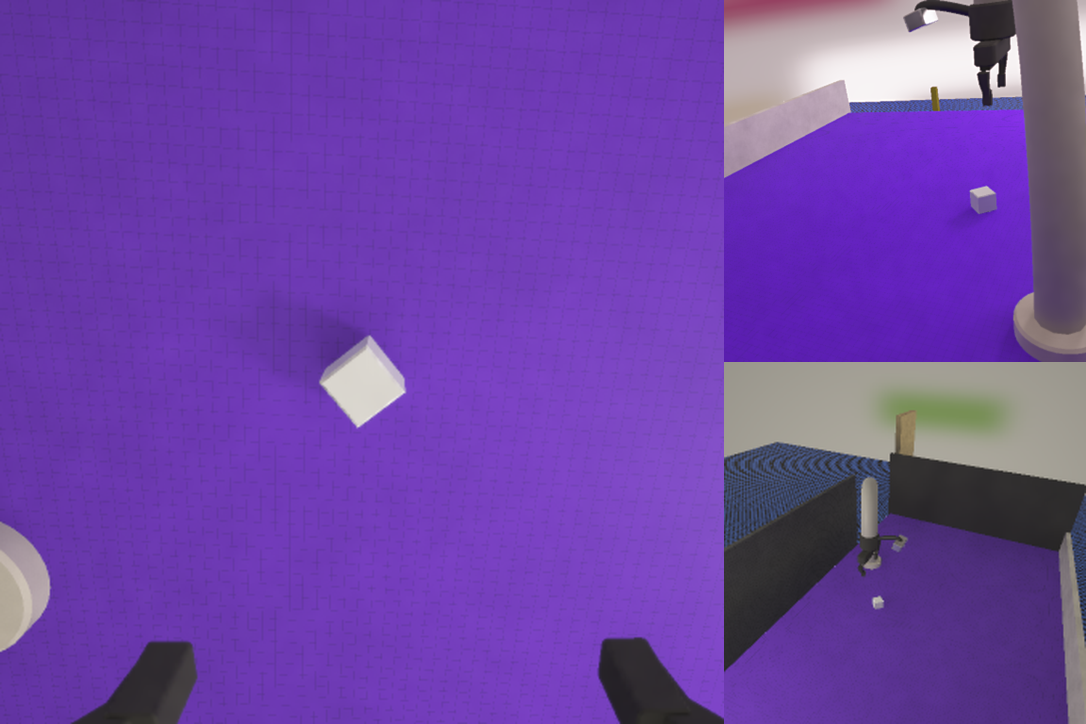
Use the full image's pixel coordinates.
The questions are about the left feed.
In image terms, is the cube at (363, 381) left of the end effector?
Yes.
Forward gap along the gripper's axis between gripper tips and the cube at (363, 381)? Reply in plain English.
Only counting the approach direction, the cube at (363, 381) is forward of the fingertip plane by 151 millimeters.
